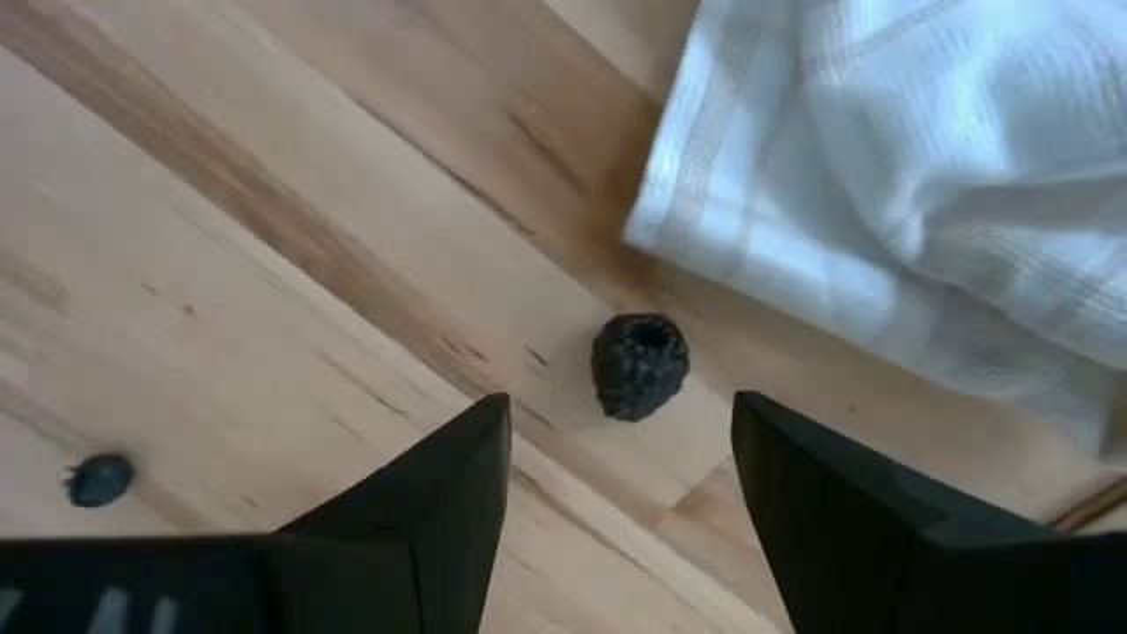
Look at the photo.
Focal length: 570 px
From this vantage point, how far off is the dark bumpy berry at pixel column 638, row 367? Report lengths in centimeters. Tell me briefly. It's about 12.6cm away.
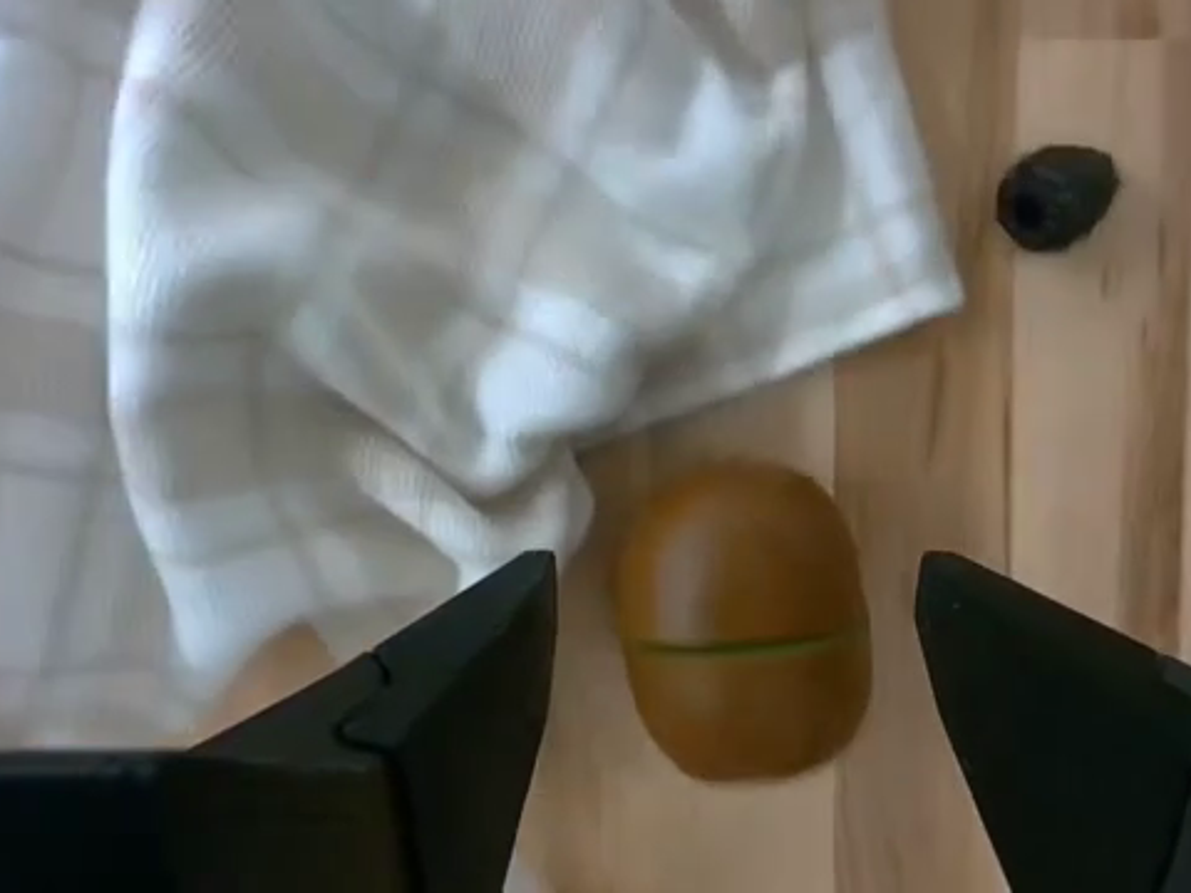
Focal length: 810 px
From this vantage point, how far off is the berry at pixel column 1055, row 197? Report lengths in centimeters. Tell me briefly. It's about 17.4cm away.
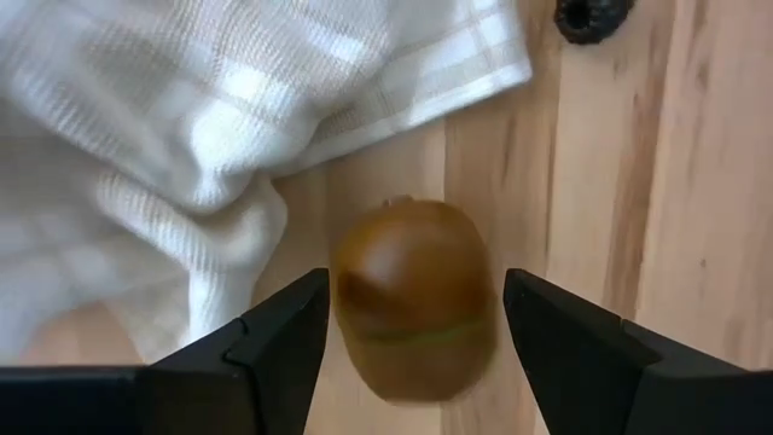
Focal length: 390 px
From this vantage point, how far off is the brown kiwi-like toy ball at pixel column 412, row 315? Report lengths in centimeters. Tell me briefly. It's about 11.8cm away.
